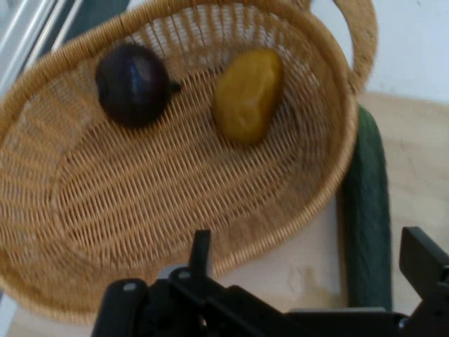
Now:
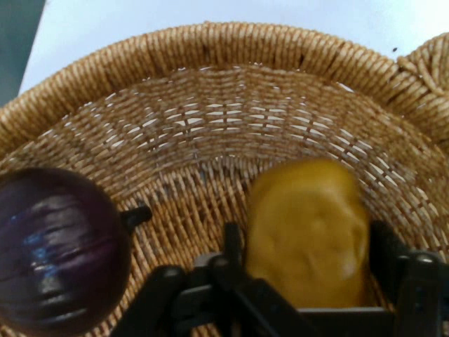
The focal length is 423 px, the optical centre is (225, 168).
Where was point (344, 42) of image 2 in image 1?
out of view
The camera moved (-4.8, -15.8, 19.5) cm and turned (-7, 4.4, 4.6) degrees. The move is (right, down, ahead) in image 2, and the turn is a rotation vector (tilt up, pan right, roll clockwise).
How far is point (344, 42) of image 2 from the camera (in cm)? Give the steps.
Same point in image 1: out of view, so can't triangulate
Depth: about 16.9 cm
